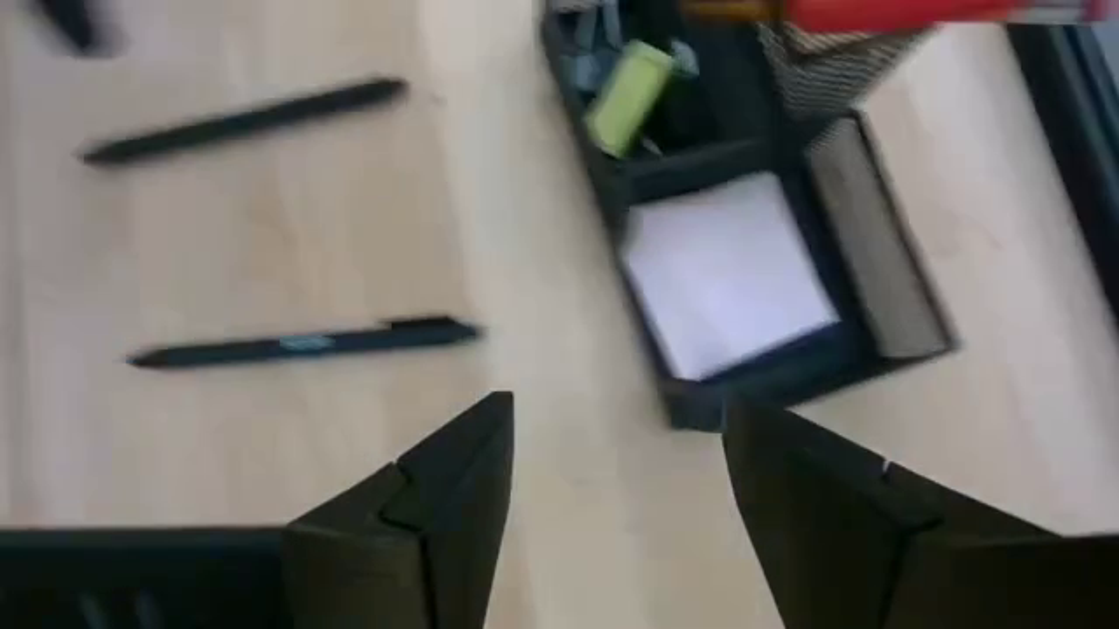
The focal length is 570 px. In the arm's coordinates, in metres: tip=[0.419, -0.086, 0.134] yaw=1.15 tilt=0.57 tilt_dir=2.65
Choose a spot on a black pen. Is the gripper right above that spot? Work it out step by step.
Black pen: pixel (432, 331)
Going straight down, the gripper lands at: (570, 427)
Gap right in the picture ≈ -0.060 m
Gap up in the picture ≈ 0.040 m
Picture right, in the arm's axes = (cos(yaw), sin(yaw)) = (cos(1.15), sin(1.15)) = (0.408, 0.913)
Picture up, in the arm's axes = (-sin(yaw), cos(yaw)) = (-0.913, 0.408)
Move = gap right · picture right + gap up · picture up = -0.060 · (0.408, 0.913) + 0.040 · (-0.913, 0.408) = (-0.061, -0.038) m
Goal = tip + move = (0.419, -0.086) + (-0.061, -0.038) = (0.358, -0.124) m
Length of the move = √((-0.061)² + (-0.038)²) = 0.072 m
Lined up (within 0.02 m)? 0.072 ≥ 0.02, so no
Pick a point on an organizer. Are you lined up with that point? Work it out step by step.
Organizer: pixel (743, 119)
Going straight down, the gripper lands at: (570, 427)
Gap right in the picture ≈ 0.068 m
Gap up in the picture ≈ 0.122 m
Picture right, in the arm's axes = (cos(yaw), sin(yaw)) = (cos(1.15), sin(1.15)) = (0.408, 0.913)
Picture up, in the arm's axes = (-sin(yaw), cos(yaw)) = (-0.913, 0.408)
Move = gap right · picture right + gap up · picture up = 0.068 · (0.408, 0.913) + 0.122 · (-0.913, 0.408) = (-0.084, 0.112) m
Goal = tip + move = (0.419, -0.086) + (-0.084, 0.112) = (0.335, 0.026) m
Length of the move = √((-0.084)² + 0.112²) = 0.140 m
Lined up (within 0.02 m)? 0.140 ≥ 0.02, so no
